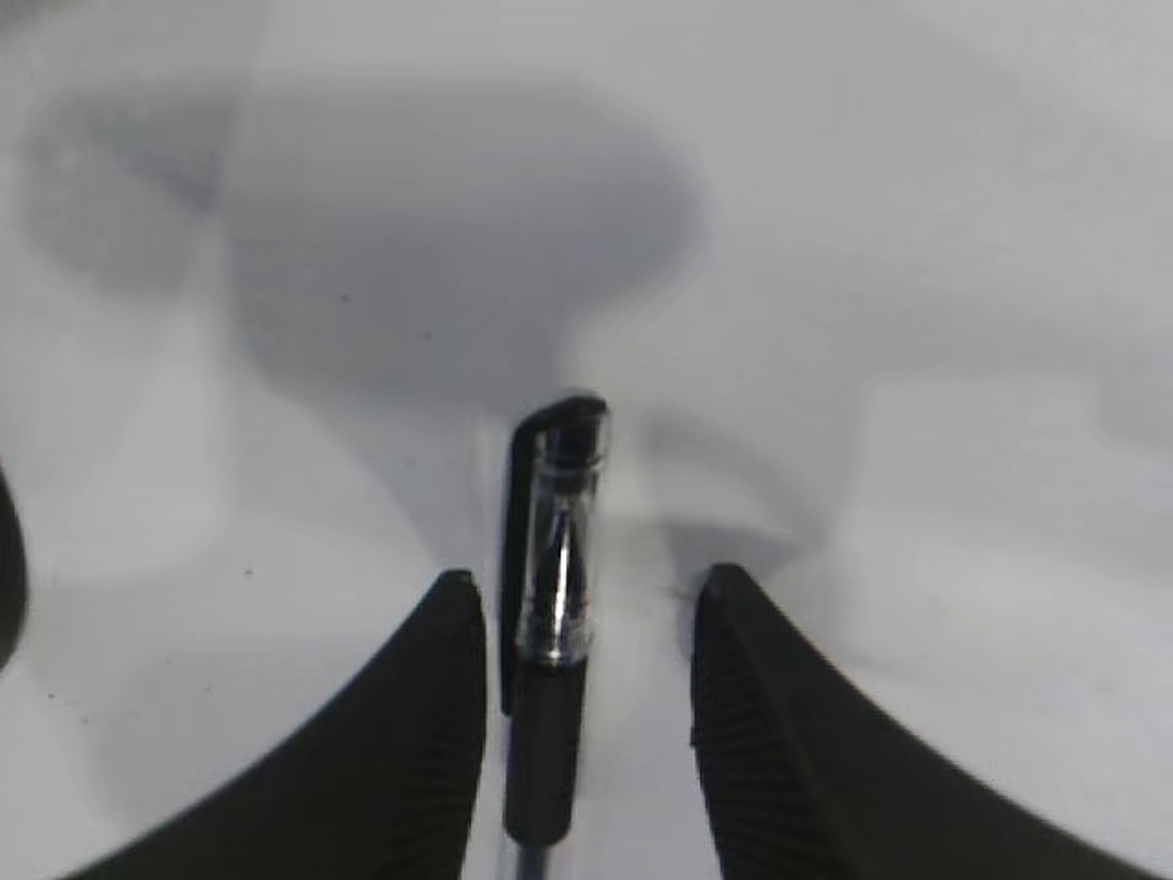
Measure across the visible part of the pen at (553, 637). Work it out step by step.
True span: about 1.2 cm
Edges: (500, 633), (589, 640)
Apparent span = sqrt((589 - 500)^2 + (640 - 633)^2) = 89 px
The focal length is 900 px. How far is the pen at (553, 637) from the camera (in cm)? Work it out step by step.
Depth = focal length * true span / apparent span = 900 * 1.2 / 89 = 12.1 cm
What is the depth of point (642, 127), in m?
0.105
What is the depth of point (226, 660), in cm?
15.1
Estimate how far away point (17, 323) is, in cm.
14.1
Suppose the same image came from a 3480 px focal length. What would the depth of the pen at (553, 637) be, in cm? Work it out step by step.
Depth = focal length * true span / apparent span = 3480 * 1.2 / 89 = 46.9 cm
